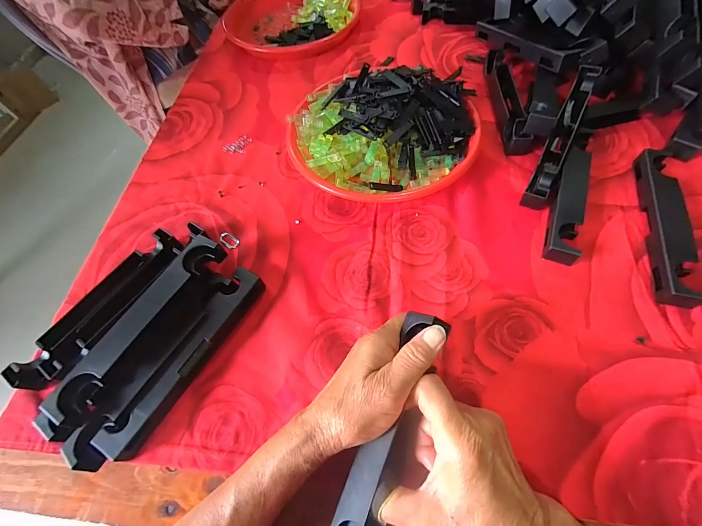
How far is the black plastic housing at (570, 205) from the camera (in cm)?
37.3
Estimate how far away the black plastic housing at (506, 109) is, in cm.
45.5
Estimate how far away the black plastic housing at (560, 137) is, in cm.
39.0
